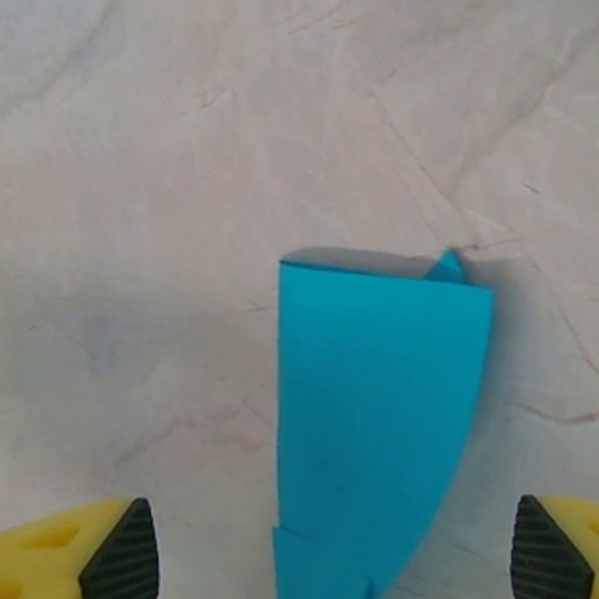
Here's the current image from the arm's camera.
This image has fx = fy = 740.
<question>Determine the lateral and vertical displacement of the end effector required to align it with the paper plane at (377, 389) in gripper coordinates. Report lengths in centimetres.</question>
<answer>Move 1.6 centimetres to the right and 6.7 centimetres down.</answer>
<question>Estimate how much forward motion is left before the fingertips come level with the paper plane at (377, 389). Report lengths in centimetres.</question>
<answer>Around 12.2 centimetres to go.</answer>
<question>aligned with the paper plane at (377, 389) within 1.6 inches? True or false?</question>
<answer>False.</answer>
